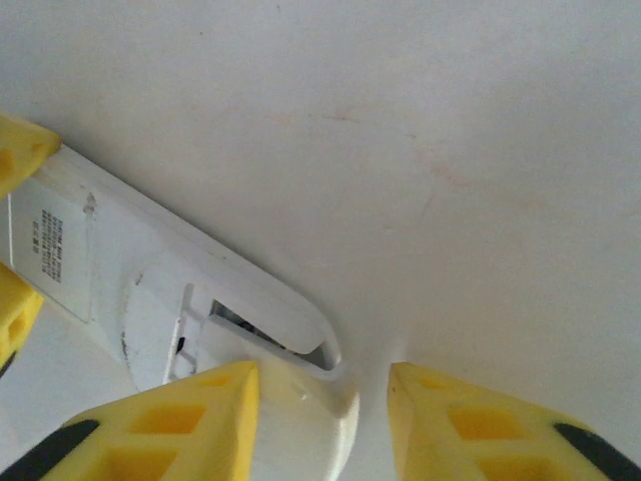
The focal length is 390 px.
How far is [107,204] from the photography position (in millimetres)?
109

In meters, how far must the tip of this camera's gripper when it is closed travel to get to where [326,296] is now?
0.022

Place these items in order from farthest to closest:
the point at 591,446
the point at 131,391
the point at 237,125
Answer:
1. the point at 131,391
2. the point at 237,125
3. the point at 591,446

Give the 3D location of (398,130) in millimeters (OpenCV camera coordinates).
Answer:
(17, -24, 86)

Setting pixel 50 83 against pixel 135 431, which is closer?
pixel 135 431

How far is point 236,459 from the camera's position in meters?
0.077

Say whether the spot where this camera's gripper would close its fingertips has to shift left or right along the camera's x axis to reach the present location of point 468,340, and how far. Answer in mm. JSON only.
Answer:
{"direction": "right", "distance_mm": 33}

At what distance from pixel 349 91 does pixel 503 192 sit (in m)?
0.040

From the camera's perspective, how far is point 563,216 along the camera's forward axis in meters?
0.076

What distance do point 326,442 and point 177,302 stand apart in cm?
5.2

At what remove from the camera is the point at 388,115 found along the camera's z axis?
0.086m

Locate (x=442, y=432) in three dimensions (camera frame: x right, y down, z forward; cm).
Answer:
(2.0, 3.1, 6.2)

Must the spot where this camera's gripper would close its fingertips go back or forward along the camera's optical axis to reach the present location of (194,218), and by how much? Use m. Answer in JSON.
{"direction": "forward", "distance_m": 0.024}

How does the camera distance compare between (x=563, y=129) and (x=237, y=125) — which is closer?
(x=563, y=129)

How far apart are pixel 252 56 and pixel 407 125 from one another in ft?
0.140

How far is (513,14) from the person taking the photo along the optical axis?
72mm

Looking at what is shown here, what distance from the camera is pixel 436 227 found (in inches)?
3.43

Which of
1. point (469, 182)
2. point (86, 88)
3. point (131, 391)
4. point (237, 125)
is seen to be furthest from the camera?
point (131, 391)

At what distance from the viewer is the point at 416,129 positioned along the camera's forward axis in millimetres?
84

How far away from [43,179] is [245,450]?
9.8 cm

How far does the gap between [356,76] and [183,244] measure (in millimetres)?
60

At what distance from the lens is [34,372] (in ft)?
0.619

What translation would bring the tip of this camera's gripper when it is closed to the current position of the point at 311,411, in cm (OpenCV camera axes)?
(-0.3, 0.8, 0.2)

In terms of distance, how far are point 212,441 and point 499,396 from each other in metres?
0.052

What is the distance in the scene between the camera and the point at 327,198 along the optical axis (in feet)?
0.319

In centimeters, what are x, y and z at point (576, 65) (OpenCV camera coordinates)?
(4.6, -3.1, 6.9)

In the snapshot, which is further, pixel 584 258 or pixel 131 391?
pixel 131 391
